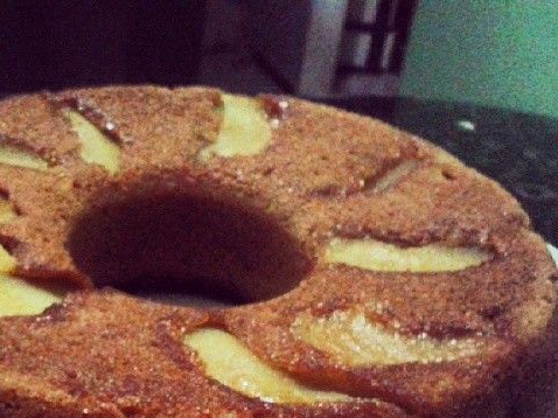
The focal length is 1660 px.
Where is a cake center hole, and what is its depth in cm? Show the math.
Position in the image: (187, 249)
Edge pixels: (70, 237), (308, 263)
Span in pixels = sqrt((308 - 70)**2 + (263 - 237)**2) = 239 px
True span ~ 7.5 cm
Depth = focal length * true span / span in pixels = 1660 * 7.5 / 239 = 52.1 cm
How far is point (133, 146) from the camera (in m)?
0.506
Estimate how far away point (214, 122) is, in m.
0.524
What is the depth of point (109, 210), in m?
0.497
